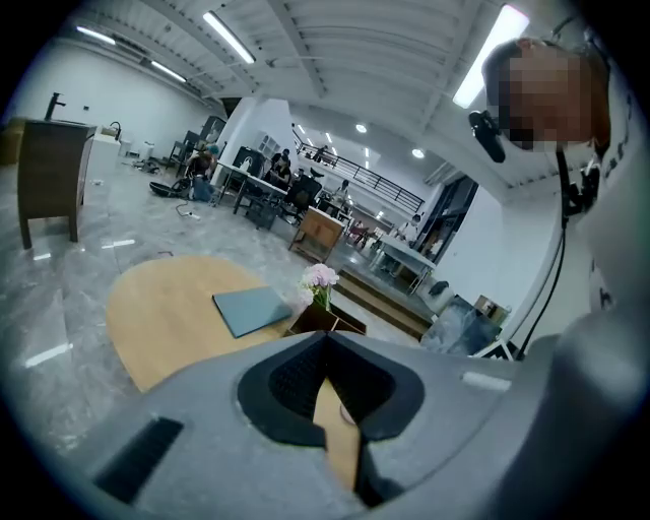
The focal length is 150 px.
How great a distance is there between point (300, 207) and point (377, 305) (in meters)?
2.398

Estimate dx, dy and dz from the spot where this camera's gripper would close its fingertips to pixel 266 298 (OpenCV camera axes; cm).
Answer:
(-20.9, 9.2, 38.3)

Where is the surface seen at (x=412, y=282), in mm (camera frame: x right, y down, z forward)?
(2137, 668, 3419)

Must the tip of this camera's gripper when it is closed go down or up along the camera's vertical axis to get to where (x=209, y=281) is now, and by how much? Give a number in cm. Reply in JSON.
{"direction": "down", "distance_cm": 3.2}

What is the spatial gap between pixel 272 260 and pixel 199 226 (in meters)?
1.038

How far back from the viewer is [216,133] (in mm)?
3217

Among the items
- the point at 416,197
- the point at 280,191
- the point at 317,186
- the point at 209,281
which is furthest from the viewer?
the point at 416,197

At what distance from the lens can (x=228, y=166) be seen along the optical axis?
2508mm

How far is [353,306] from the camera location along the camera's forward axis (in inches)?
72.97

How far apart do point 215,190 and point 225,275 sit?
135.69 inches

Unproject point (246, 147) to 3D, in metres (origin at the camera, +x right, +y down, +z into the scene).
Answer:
(-1.839, -2.510, 2.883)

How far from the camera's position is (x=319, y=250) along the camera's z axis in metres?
2.642

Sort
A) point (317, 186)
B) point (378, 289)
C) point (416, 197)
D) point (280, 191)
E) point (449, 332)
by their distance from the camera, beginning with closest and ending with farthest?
point (449, 332) < point (378, 289) < point (280, 191) < point (317, 186) < point (416, 197)

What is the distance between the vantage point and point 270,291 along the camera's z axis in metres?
0.535

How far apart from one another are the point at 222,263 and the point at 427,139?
315.6cm

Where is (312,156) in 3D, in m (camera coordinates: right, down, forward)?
(-0.511, -3.825, 5.305)

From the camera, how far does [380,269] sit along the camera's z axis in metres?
3.548

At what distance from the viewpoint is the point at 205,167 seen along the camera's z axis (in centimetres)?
207.6

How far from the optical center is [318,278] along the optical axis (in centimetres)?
42.2

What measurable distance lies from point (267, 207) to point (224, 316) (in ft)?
8.589

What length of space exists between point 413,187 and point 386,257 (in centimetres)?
328.3

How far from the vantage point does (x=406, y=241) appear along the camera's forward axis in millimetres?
3199

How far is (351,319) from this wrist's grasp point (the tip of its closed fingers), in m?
0.403

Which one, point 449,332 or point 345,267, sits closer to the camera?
point 449,332

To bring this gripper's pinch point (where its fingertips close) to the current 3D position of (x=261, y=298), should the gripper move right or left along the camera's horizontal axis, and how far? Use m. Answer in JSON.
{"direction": "left", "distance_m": 0.222}

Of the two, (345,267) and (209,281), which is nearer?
(209,281)
